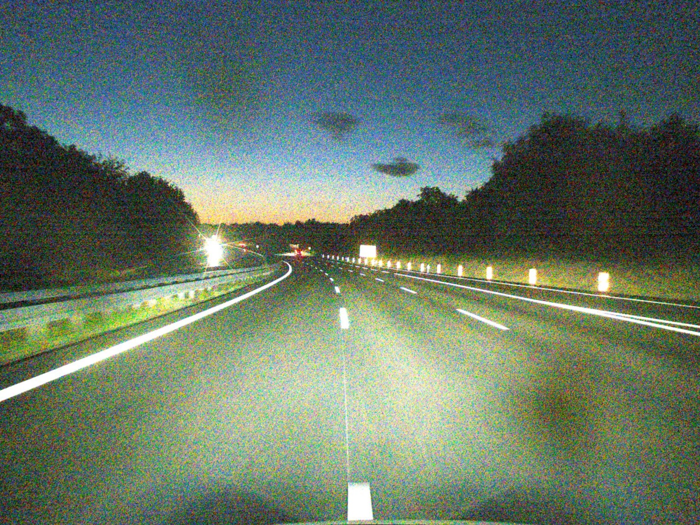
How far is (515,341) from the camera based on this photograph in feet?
45.3

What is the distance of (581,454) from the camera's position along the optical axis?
5.69 metres

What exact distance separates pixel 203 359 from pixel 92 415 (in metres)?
4.02

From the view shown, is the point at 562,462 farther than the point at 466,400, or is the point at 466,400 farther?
the point at 466,400

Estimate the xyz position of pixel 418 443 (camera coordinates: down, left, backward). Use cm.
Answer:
(147, -59, -600)

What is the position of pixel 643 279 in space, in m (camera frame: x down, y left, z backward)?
(0.87, -15.86, -37.64)

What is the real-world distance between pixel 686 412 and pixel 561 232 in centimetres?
5006

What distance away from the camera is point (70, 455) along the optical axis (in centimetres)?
564

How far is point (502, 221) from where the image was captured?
6163 cm

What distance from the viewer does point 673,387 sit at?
8.60 metres

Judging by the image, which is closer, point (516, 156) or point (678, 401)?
point (678, 401)

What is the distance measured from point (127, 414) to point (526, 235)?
55.8 metres

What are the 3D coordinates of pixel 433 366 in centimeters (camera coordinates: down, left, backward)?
(147, -124, -1039)

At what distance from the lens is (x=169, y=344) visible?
13054 mm

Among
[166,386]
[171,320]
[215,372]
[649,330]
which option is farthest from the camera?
[171,320]

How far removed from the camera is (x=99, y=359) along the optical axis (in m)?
11.0

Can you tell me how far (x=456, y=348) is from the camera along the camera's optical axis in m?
12.6

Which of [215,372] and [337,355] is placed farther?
[337,355]

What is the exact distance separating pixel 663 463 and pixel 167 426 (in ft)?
14.2

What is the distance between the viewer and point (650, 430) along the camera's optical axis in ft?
21.2

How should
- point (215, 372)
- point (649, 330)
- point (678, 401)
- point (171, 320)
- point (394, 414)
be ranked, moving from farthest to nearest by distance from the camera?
1. point (171, 320)
2. point (649, 330)
3. point (215, 372)
4. point (678, 401)
5. point (394, 414)

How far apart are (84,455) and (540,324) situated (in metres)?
13.4

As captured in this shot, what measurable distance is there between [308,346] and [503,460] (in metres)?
7.46
